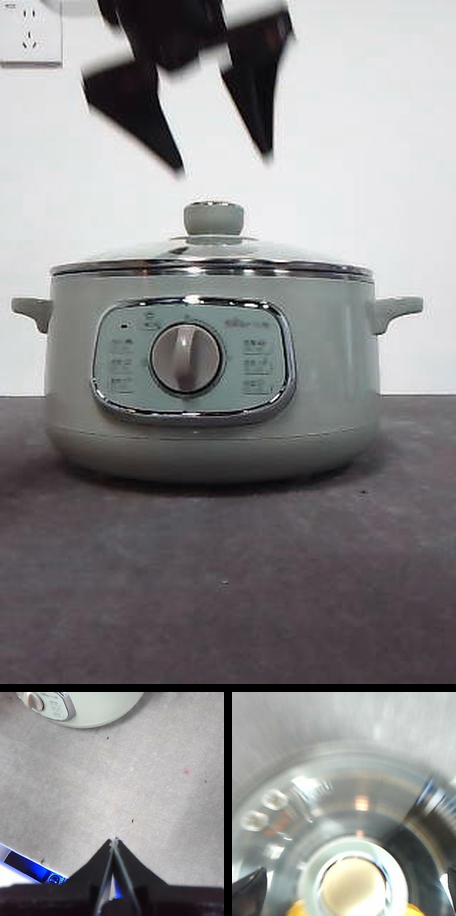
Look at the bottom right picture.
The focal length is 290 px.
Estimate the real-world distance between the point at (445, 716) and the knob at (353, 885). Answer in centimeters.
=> ~33.6cm
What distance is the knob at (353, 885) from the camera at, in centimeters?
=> ~16.7cm
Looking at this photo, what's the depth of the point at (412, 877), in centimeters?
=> ~31.0cm
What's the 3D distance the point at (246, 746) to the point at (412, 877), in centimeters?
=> ~28.8cm
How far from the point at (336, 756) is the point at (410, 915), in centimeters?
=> ~16.6cm
